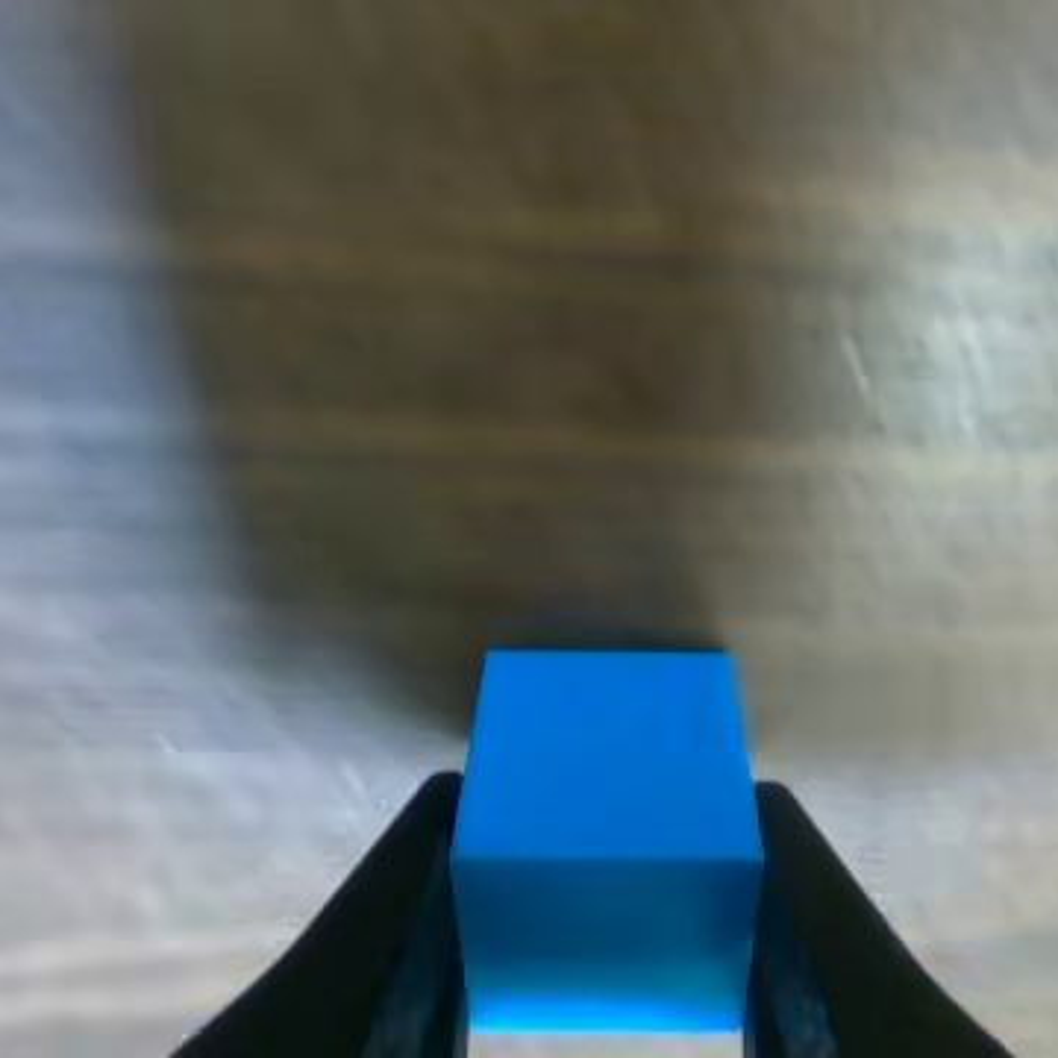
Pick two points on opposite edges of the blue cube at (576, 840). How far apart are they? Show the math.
True size ~ 2.5 cm
Endpoints: (454, 840), (759, 840)
Apparent size = 759 - 454 = 305 px
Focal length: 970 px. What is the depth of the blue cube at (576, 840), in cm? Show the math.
Distance = focal length * true size / apparent size = 970 * 2.5 / 305 = 8.0 cm
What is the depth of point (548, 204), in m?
0.076
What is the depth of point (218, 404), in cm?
8.6
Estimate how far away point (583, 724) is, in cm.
9.0
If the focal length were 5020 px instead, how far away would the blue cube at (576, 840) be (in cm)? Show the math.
Distance = focal length * true size / apparent size = 5020 * 2.5 / 305 = 41.1 cm
